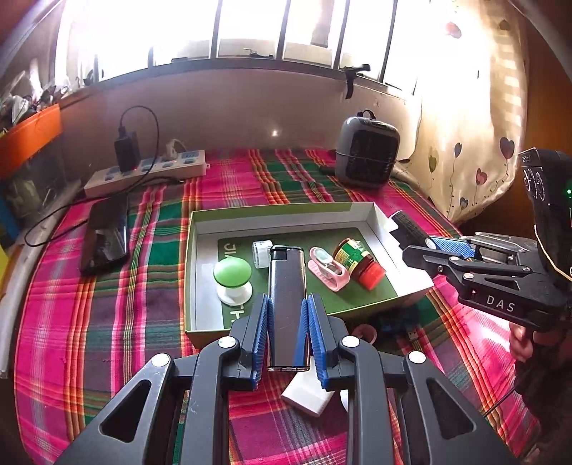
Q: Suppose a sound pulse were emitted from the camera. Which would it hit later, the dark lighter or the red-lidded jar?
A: the red-lidded jar
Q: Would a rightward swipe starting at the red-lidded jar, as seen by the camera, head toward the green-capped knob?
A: no
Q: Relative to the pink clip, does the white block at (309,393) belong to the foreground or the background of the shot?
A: the foreground
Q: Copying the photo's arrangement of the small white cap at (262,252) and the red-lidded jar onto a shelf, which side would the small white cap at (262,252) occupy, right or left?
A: left
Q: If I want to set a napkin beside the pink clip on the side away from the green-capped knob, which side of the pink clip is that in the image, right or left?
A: right
